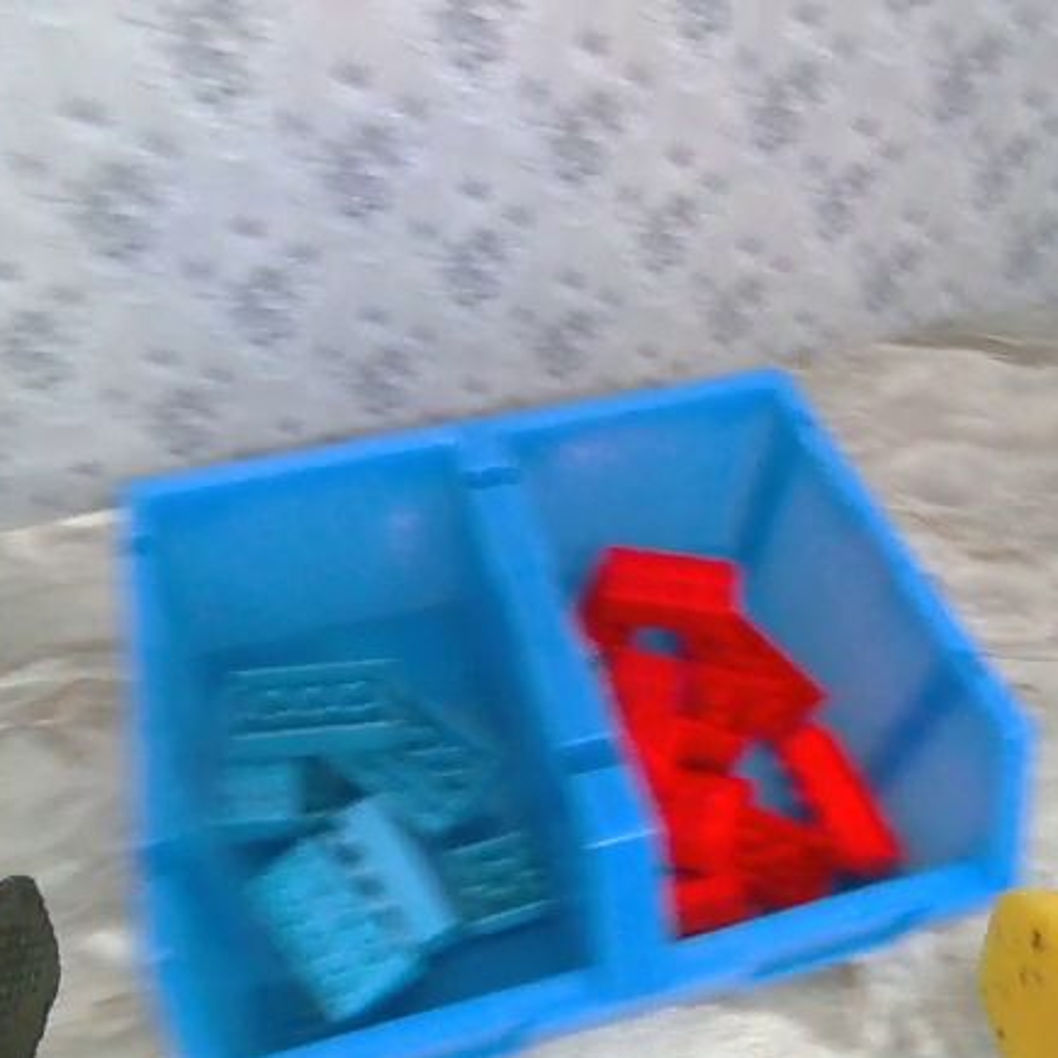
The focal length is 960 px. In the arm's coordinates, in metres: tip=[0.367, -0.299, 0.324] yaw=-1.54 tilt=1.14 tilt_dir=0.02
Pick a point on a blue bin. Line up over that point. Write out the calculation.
Blue bin: pixel (463, 465)
Spot straight below the gripper: below the image
Error right in the image ≈ -0.013 m
Error up in the image ≈ 0.267 m
Image right, in the arm's axes = (cos(yaw), sin(yaw)) = (cos(-1.54), sin(-1.54)) = (0.031, -1.000)
Image up, in the arm's axes = (-sin(yaw), cos(yaw)) = (1.000, 0.031)
Move = error right × image right + error up × image up = -0.013 × (0.031, -1.000) + 0.267 × (1.000, 0.031) = (0.267, 0.021) m
Target = tip + move = (0.367, -0.299) + (0.267, 0.021) = (0.634, -0.278) m
Distance to move = √(0.267² + 0.021²) = 0.268 m
Lined up to begin with (within 0.02 m)? 0.268 ≥ 0.02, so no
